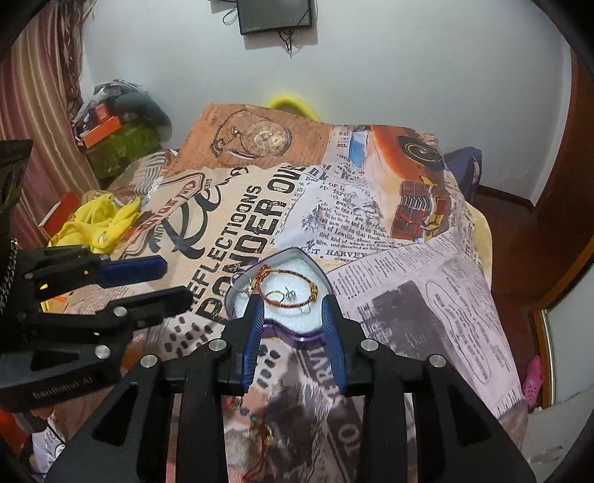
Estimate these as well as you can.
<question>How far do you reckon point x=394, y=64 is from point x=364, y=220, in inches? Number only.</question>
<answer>46.5</answer>
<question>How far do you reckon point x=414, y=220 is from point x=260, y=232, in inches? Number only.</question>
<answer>9.4</answer>
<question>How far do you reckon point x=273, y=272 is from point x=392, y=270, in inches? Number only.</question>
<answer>5.2</answer>
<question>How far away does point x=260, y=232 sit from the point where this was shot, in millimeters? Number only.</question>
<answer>298</answer>
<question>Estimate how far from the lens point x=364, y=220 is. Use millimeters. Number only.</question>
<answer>305</answer>
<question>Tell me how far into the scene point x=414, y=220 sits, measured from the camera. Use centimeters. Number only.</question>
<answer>32.2</answer>
